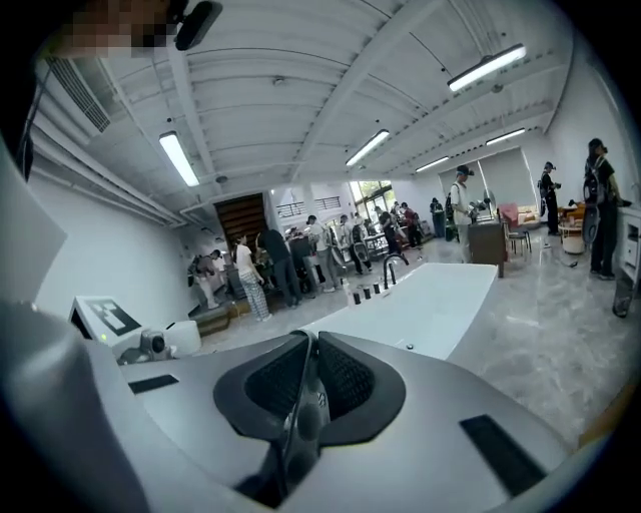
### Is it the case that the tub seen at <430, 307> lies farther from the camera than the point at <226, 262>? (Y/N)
N

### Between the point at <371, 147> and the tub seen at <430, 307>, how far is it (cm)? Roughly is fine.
269 centimeters

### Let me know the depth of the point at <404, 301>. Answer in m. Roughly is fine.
1.11 meters

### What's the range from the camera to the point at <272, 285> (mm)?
3076 millimeters

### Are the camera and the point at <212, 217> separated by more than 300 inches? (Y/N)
N

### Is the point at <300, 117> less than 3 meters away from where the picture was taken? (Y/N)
Y

